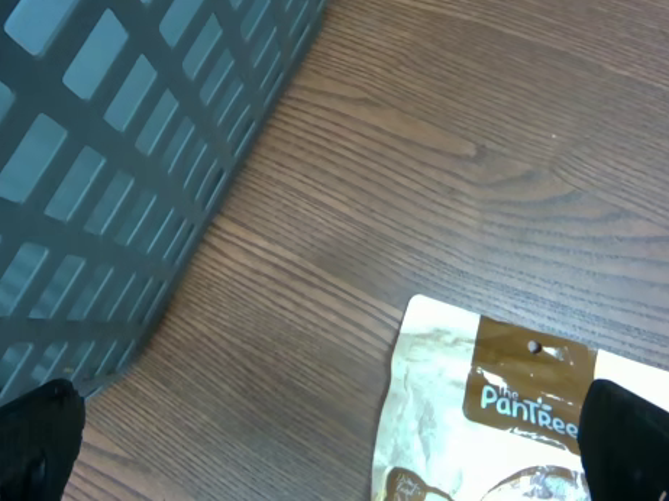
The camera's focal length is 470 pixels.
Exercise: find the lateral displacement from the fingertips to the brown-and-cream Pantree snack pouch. Roughly 9.6 cm right for the brown-and-cream Pantree snack pouch.
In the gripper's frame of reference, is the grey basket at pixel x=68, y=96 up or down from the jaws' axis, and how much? In the tool frame, the vertical correction needed to align with the grey basket at pixel x=68, y=96 is 5.0 cm up.
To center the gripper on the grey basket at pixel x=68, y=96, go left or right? Should be left.
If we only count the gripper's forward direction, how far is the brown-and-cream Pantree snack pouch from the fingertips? Close to 13.4 cm.
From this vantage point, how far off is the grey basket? Around 13.9 cm.
